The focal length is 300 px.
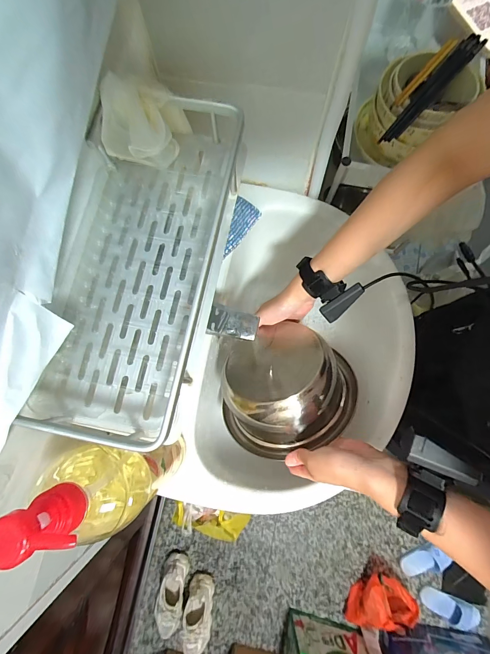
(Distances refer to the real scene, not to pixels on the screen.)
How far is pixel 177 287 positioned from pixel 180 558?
1382 millimetres

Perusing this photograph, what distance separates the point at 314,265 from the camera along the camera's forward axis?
42.3 cm

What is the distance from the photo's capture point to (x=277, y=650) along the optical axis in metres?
1.218

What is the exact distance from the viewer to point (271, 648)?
1217mm

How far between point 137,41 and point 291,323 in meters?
0.394

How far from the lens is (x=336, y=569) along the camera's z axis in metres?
1.271

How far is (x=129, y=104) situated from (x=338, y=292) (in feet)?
1.111

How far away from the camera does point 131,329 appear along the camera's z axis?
291 millimetres

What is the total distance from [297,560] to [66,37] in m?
1.555

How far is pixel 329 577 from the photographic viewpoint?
126.1cm

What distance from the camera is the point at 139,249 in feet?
1.001

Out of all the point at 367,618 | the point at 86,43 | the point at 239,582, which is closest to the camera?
the point at 86,43

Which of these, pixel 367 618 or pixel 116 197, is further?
pixel 367 618

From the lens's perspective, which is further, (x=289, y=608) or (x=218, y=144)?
(x=289, y=608)

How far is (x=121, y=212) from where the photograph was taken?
314mm

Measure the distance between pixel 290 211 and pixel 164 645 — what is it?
1.697m

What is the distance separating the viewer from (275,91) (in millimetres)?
354

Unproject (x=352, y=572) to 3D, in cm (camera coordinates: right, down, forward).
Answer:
(45.7, 103.6, 128.0)

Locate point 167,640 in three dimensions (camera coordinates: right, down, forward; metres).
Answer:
(-0.313, 1.268, 1.226)

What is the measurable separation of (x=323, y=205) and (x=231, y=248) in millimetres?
171

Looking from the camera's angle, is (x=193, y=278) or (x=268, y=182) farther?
(x=268, y=182)

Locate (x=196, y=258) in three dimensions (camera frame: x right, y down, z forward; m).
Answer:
(-0.049, -0.068, 0.301)

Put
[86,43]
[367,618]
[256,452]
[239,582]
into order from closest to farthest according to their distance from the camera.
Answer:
1. [86,43]
2. [256,452]
3. [367,618]
4. [239,582]
